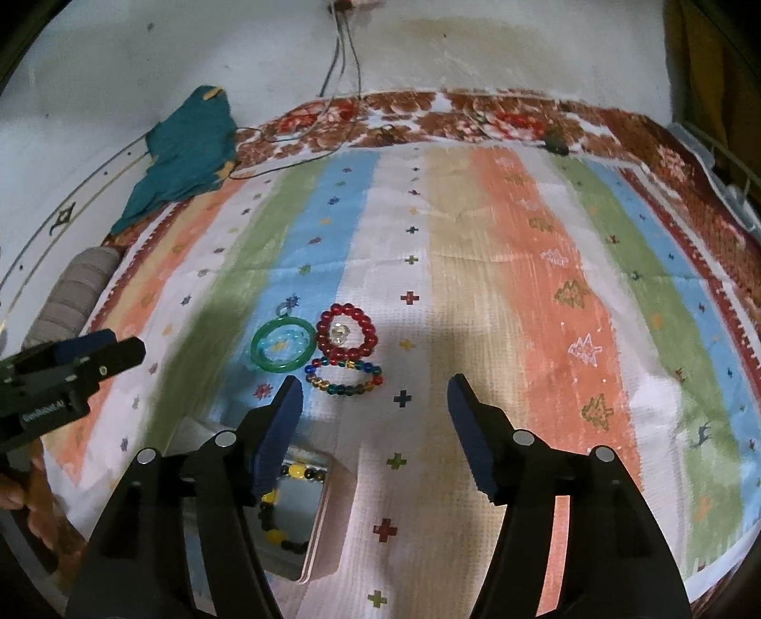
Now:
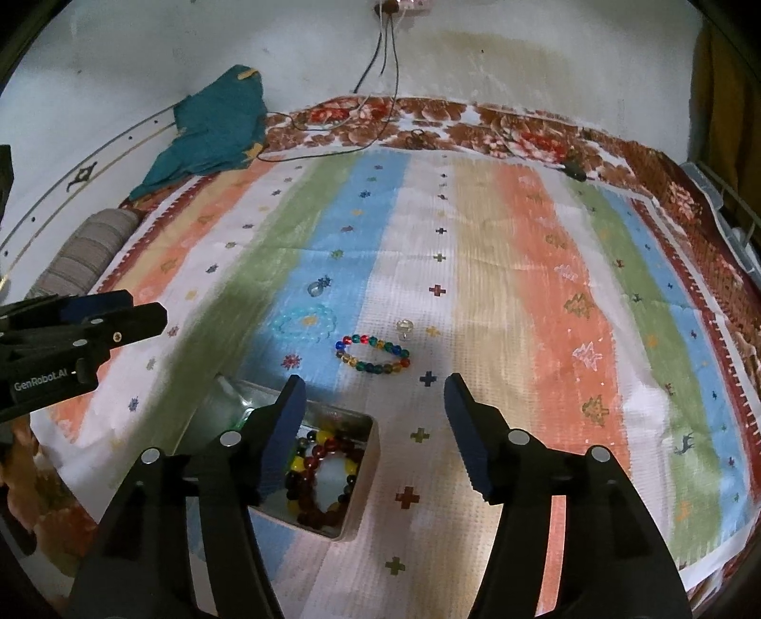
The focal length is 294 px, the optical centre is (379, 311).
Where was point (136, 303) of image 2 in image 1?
[119, 339]
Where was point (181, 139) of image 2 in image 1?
[154, 168]
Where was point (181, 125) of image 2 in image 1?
[154, 153]
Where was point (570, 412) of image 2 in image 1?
[569, 418]
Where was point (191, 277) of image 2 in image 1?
[167, 311]
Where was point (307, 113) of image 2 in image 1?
[276, 124]
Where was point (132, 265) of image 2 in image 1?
[116, 303]
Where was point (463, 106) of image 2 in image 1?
[432, 94]
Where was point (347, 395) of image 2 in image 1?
[320, 423]
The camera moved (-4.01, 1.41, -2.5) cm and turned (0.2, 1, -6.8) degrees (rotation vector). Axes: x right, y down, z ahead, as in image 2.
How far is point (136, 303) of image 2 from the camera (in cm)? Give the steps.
In image 1: (119, 339)
Lens distortion: too large to triangulate
Depth ~ 36.9 cm
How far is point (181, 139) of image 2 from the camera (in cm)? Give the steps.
In image 1: (154, 168)
Lens distortion: too large to triangulate
Depth ~ 67.3 cm
